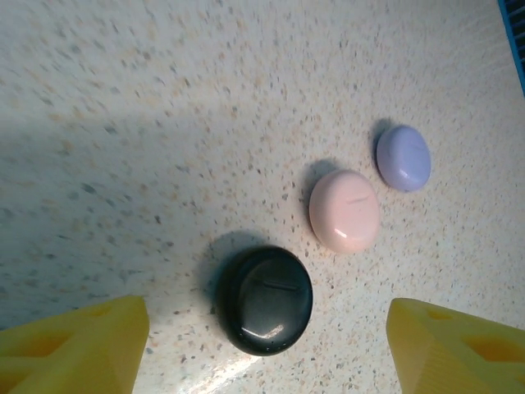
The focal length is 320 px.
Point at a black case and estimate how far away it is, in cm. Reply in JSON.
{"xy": [264, 300], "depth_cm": 13.9}
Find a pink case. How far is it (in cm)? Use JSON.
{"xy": [344, 210], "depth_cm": 17.7}
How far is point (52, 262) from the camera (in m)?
0.114
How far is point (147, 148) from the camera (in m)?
0.140
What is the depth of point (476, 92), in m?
0.361
